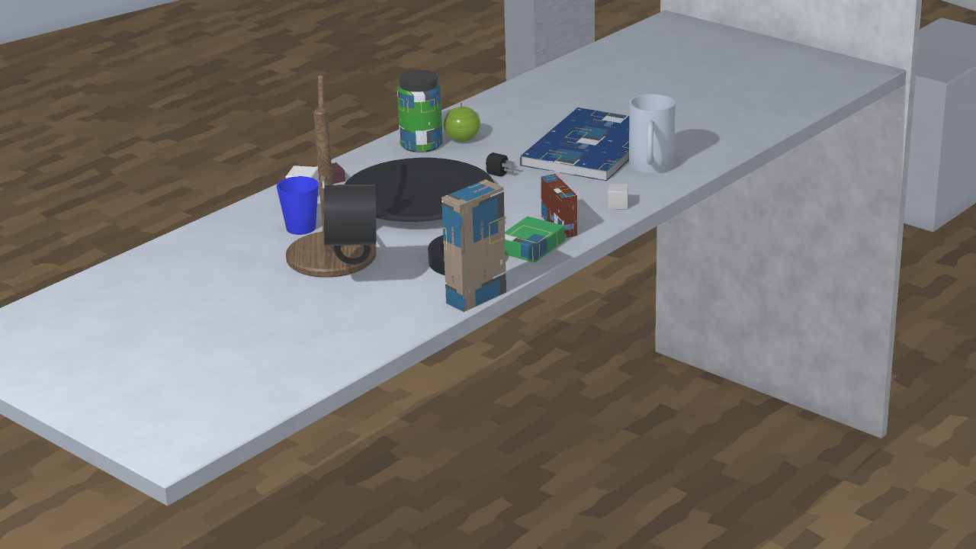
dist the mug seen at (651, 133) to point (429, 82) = 0.4 metres
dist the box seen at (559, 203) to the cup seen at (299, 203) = 0.4 metres
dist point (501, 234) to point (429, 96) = 0.5 metres
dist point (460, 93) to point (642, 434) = 2.0 metres
